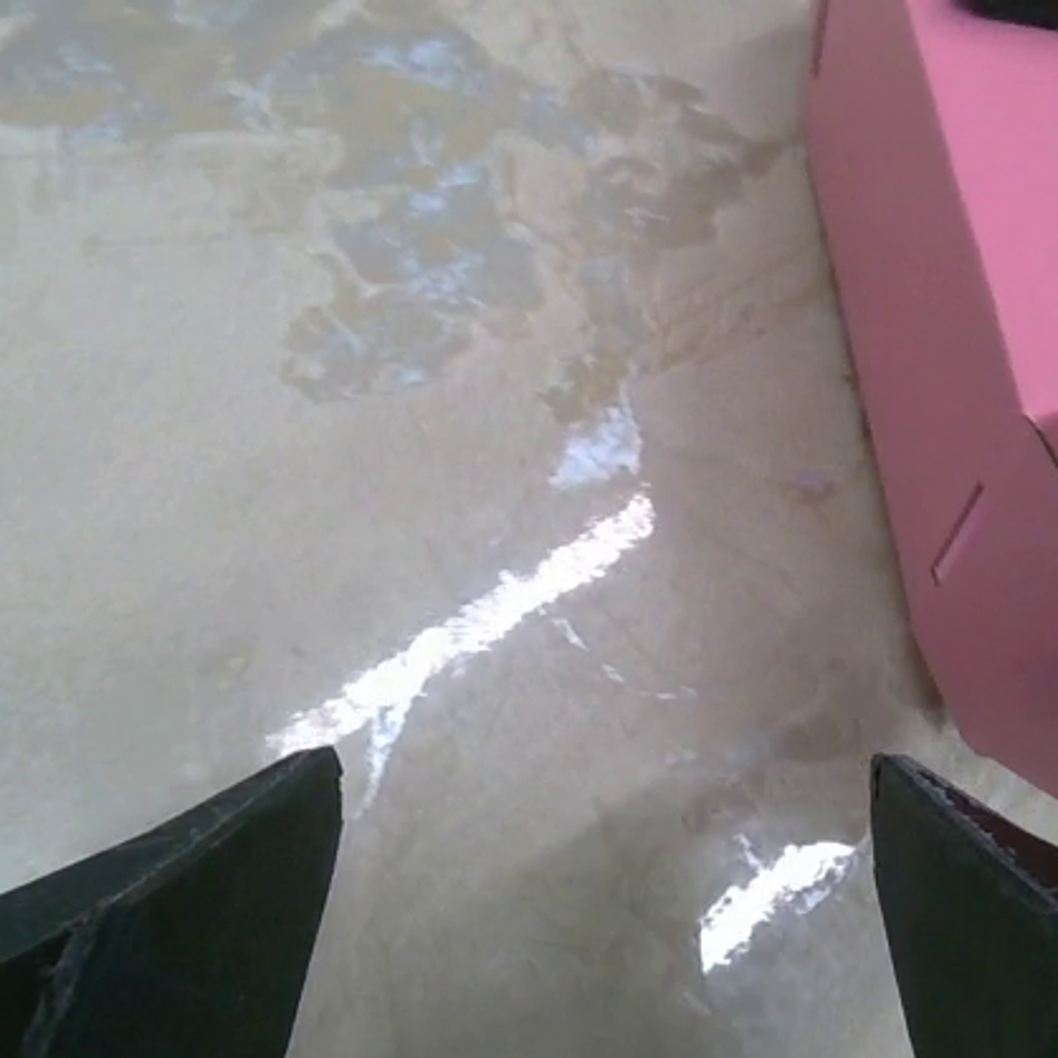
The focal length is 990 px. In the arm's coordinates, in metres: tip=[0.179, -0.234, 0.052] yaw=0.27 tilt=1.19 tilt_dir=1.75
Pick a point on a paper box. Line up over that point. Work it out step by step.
Paper box: pixel (1041, 385)
Where the gripper would land: (561, 814)
Error right in the picture ≈ 0.048 m
Error up in the picture ≈ 0.045 m
Picture right, in the arm's axes = (cos(yaw), sin(yaw)) = (cos(0.27), sin(0.27)) = (0.964, 0.267)
Picture up, in the arm's axes = (-sin(yaw), cos(yaw)) = (-0.267, 0.964)
Move = error right * picture right + error up * picture up = 0.048 * (0.964, 0.267) + 0.045 * (-0.267, 0.964) = (0.034, 0.056) m
Target = tip + move = (0.179, -0.234) + (0.034, 0.056) = (0.213, -0.178) m
Length of the move = sqrt(0.034^2 + 0.056^2) = 0.066 m
Lined up before the move (within 0.02 m)? 0.066 >= 0.02, so no
